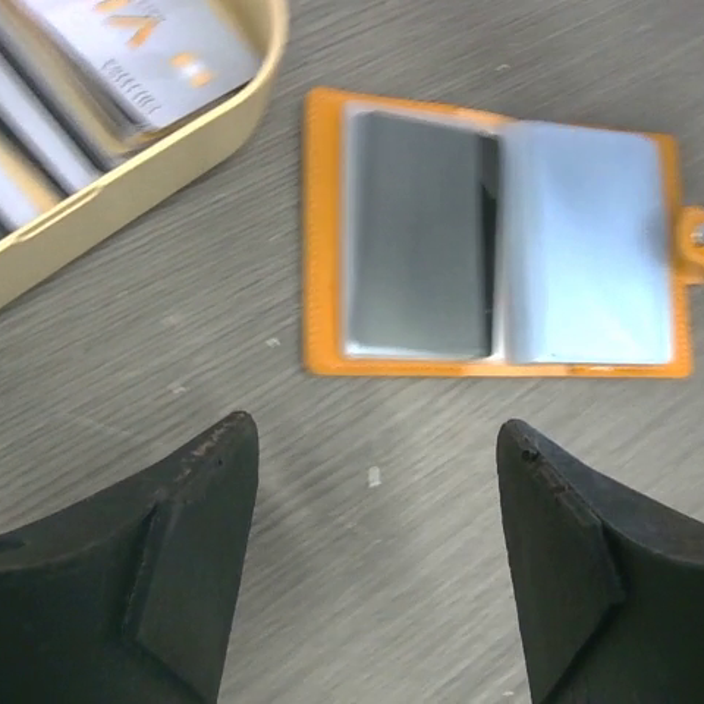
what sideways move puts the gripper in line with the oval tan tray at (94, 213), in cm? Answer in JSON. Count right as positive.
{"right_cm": -7.9}
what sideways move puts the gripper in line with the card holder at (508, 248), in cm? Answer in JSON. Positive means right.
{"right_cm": 4.8}
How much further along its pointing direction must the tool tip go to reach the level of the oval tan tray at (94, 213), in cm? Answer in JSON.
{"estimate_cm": 6.1}
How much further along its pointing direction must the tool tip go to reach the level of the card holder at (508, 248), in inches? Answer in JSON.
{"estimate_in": 4.0}
